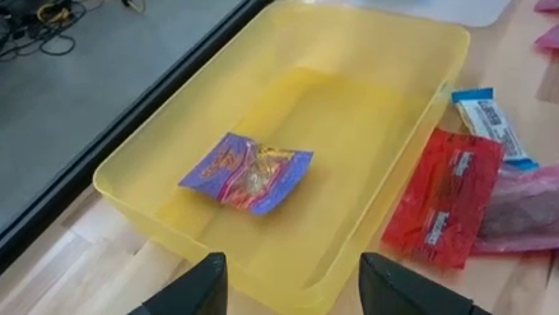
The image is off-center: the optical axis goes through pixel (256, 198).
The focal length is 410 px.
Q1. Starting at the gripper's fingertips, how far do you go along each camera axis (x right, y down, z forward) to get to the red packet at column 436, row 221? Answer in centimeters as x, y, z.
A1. [11.1, -0.3, 16.9]

